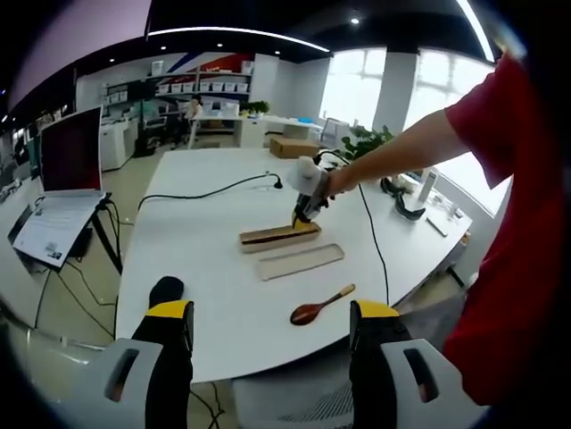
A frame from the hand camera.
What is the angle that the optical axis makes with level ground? 34°
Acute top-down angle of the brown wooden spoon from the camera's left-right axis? 36°
